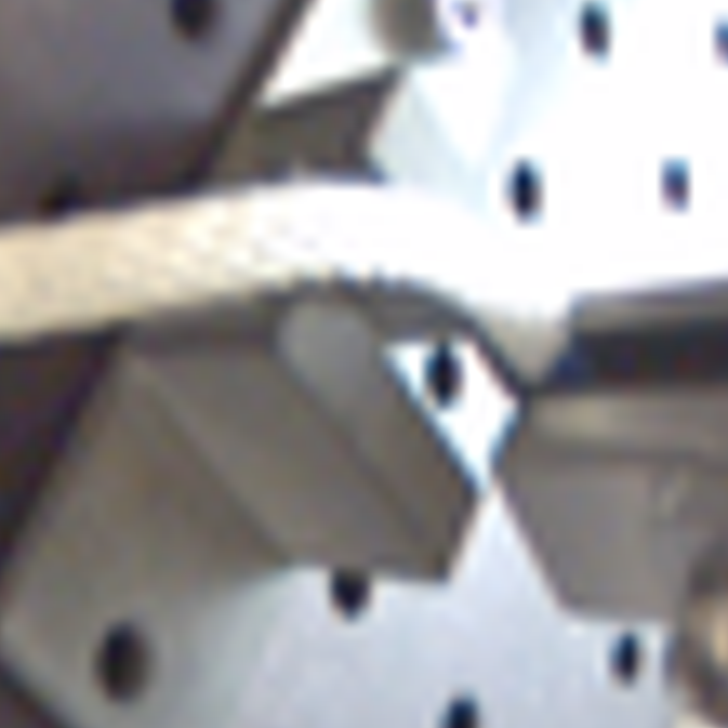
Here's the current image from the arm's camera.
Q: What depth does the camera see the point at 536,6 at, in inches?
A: 7.5 inches.
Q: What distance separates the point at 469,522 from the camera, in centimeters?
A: 14.2 centimeters.
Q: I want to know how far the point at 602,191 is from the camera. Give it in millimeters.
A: 200 millimeters.
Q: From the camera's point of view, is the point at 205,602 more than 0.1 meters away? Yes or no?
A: Yes.
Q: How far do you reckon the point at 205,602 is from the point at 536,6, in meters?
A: 0.082 meters.
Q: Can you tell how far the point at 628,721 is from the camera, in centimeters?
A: 20.2 centimeters.
